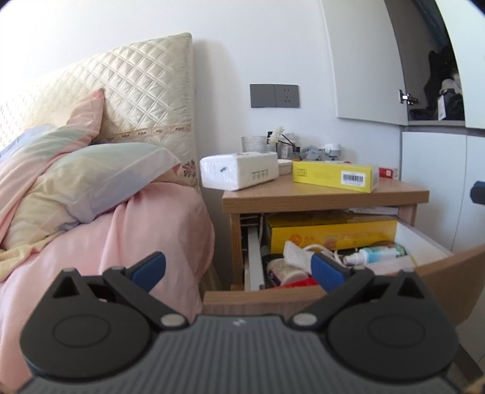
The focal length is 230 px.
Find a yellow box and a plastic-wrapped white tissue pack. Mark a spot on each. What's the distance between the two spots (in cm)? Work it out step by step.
Yellow box: pixel (344, 175), depth: about 35.1 cm
Plastic-wrapped white tissue pack: pixel (235, 171), depth: about 36.0 cm
Difference in the image plane: about 18.5 cm
Depth difference = 36.0 - 35.1 = 0.9 cm
Distance = sqrt(difference in the image plane^2 + depth difference^2) = sqrt(18.5^2 + 0.9^2) = 18.5 cm
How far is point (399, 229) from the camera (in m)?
0.367
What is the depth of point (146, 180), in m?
0.390
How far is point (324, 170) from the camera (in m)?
0.378
